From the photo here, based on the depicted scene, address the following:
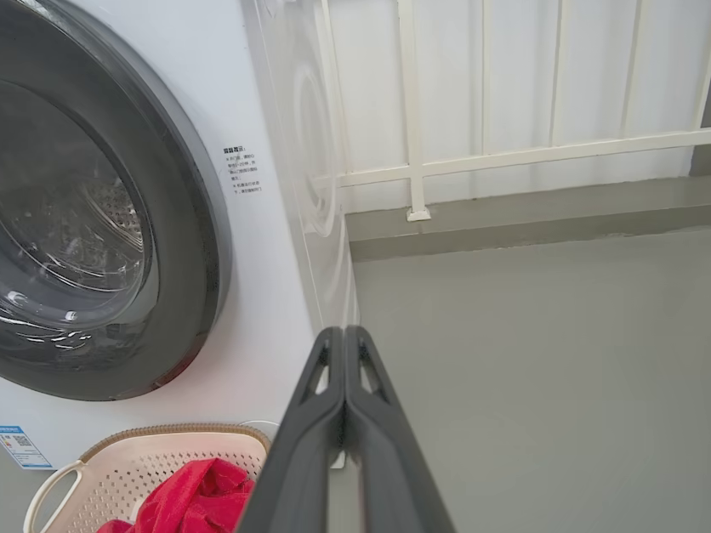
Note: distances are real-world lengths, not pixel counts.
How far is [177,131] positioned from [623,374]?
75.2 centimetres

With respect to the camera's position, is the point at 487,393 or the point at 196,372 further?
the point at 487,393

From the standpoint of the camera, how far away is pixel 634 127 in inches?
47.79

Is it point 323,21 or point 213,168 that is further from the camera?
point 323,21

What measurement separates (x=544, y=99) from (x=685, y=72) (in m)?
0.374

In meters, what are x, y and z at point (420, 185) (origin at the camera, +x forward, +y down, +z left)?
(1.193, -0.227, -0.176)

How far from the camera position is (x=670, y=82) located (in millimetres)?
1161

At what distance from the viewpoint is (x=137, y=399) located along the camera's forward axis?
0.554 metres

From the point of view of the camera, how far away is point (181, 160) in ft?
1.178

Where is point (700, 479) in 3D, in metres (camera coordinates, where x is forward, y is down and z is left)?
(0.529, 0.264, -0.427)

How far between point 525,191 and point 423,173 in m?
0.368

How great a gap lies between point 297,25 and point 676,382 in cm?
77.3

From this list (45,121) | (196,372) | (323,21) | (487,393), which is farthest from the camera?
(323,21)

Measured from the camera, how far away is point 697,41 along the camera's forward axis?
3.661 ft

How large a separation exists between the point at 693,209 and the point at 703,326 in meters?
0.475

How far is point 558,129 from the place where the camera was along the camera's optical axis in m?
1.189

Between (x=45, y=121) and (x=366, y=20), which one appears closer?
(x=45, y=121)

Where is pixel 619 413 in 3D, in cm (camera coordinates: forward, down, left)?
(63.7, 21.8, -38.8)

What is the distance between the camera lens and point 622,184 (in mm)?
1290

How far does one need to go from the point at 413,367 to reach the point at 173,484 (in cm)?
46.1

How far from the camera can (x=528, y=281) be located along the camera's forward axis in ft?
3.303

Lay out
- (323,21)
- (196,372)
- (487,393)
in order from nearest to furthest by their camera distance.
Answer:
(196,372), (487,393), (323,21)

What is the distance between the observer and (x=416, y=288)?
1054mm
